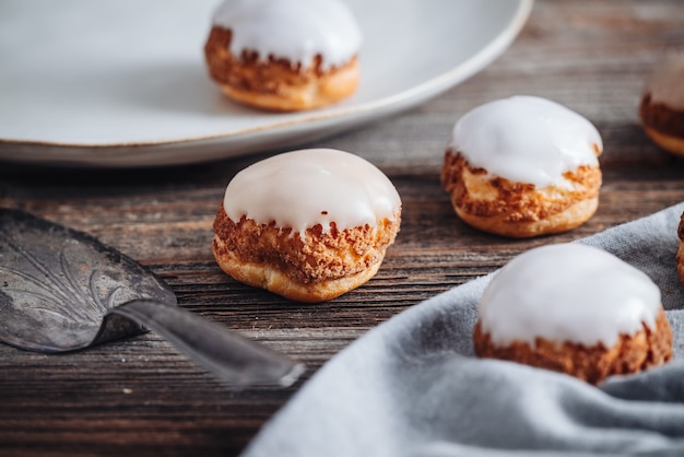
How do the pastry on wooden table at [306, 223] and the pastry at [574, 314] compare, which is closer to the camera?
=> the pastry
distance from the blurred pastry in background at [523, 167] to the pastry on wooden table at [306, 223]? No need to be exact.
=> 8 cm
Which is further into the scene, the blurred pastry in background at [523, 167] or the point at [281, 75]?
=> the point at [281, 75]
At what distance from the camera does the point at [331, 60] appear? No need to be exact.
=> 51 cm
